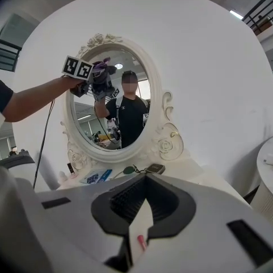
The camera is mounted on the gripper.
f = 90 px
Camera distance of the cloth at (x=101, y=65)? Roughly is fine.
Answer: About 12 inches from the camera.
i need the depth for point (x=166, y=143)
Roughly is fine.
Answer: Its depth is about 14 inches.
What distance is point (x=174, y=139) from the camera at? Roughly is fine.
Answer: Point (x=174, y=139) sits about 14 inches away.
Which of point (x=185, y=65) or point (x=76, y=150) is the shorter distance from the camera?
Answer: I'd say point (x=185, y=65).
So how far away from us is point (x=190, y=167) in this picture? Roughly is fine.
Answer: Roughly 12 inches from the viewpoint.
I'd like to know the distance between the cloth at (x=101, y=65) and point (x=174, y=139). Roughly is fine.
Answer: That's roughly 18 inches.
